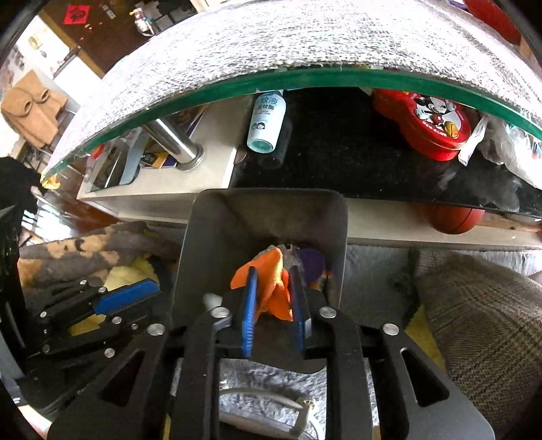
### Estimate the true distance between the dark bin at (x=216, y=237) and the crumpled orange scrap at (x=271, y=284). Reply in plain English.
Straight-line distance, the dark bin at (x=216, y=237) to the crumpled orange scrap at (x=271, y=284): 5.4 inches.

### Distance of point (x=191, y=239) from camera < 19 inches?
Yes.

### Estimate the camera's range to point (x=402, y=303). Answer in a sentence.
The camera is separated from point (x=402, y=303) by 12.7 inches.

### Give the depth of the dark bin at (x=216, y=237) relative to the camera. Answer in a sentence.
Looking through the camera, the dark bin at (x=216, y=237) is about 9.3 inches away.

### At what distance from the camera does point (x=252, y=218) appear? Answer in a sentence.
The range from the camera to point (x=252, y=218) is 9.0 inches.

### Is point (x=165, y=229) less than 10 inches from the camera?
No.

